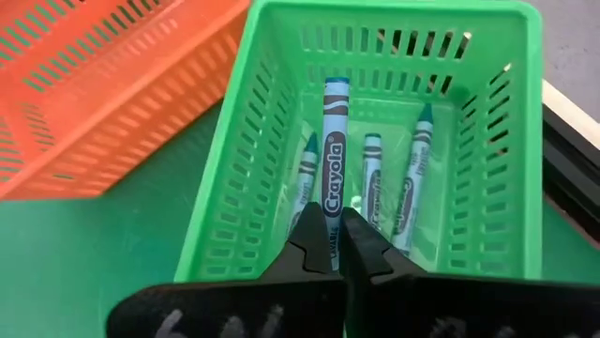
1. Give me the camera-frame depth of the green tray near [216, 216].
12.0 cm.
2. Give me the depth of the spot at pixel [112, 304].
17.0 cm.
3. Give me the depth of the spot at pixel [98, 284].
17.6 cm.
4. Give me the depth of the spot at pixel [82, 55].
20.1 cm.
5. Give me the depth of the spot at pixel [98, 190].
17.6 cm.
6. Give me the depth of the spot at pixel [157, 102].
14.9 cm.
